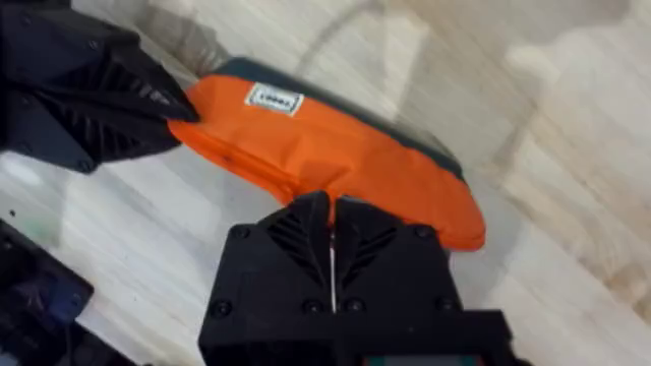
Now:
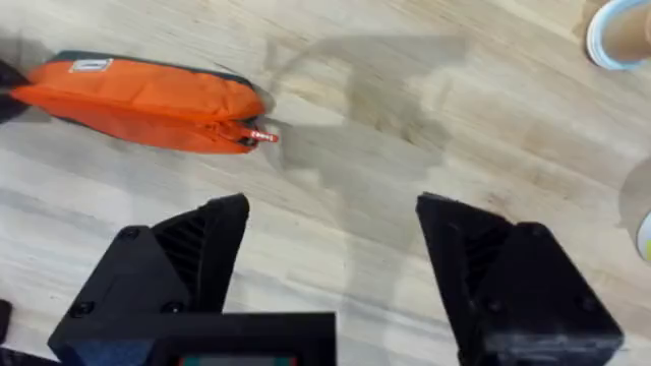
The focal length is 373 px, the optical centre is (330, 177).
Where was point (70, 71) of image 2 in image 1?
[247, 103]
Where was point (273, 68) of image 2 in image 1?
[502, 162]
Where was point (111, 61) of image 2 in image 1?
[301, 99]
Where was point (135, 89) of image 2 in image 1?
[332, 173]
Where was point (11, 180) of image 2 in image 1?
[131, 175]
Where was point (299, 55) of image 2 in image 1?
[549, 159]
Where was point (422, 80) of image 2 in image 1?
out of view
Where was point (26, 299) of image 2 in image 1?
[111, 291]
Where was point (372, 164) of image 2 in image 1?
[570, 318]
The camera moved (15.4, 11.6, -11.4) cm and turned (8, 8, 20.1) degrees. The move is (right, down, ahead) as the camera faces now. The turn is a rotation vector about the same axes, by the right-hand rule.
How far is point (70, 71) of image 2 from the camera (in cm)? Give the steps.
In image 1: (247, 103)
Lens distortion: small
Without the rotation = (247, 103) rotated by (-8, -8, -20.1) degrees = (180, 196)
Disparity in y = 196 − 71 = 125 px
Pixels from centre = 196 − 177 = 19 px
Depth = (focal length × move down − pixels from centre × move ahead) ÷ disparity = (373 × 11.6 − 19 × (-11.4)) ÷ 125 = (4326.8 − (-216.6)) ÷ 125 = 4543.4 ÷ 125 = 36.3 cm
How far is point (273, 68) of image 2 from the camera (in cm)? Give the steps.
In image 1: (502, 162)
Lens distortion: small
Without the rotation = (502, 162) rotated by (-8, -8, -20.1) degrees = (437, 166)
Disparity in x = 437 − 273 = 164 px
Pixels from centre = 437 − 330 = 107 px
Depth = (focal length × move right − pixels from centre × move ahead) ÷ disparity = (373 × 15.4 − 107 × (-11.4)) ÷ 164 = (5744.2 − (-1219.8)) ÷ 164 = 6964 ÷ 164 = 42.5 cm
